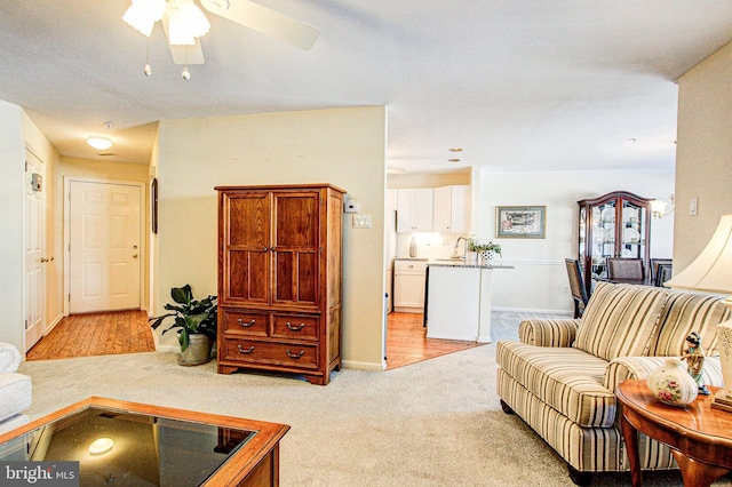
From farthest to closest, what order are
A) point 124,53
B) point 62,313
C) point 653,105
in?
1. point 62,313
2. point 653,105
3. point 124,53

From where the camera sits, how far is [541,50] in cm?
234

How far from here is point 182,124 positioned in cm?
380

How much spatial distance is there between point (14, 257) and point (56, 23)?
8.00 ft

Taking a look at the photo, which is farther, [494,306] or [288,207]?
[494,306]

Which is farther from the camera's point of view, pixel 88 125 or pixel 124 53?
pixel 88 125

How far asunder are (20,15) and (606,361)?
3707 millimetres

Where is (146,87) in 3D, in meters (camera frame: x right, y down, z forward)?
(-1.73, -1.23, 3.01)

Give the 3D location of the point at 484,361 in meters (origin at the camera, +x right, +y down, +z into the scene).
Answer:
(1.15, 1.15, 3.70)

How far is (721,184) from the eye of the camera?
87.8 inches

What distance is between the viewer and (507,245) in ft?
21.1

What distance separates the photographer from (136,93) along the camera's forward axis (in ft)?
10.3

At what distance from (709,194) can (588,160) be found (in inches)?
131

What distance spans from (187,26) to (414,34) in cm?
122

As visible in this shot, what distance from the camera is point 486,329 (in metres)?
4.44

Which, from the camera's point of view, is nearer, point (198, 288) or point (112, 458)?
point (112, 458)

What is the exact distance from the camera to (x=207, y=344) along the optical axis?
11.5 ft

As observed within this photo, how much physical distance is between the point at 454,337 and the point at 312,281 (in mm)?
2259

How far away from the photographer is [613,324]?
222cm

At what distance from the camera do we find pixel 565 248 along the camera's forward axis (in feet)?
20.4

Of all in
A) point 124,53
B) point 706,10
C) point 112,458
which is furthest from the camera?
point 124,53

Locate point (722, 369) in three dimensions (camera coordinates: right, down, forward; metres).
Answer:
(1.32, 0.47, 1.41)

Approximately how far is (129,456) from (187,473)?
0.27 metres
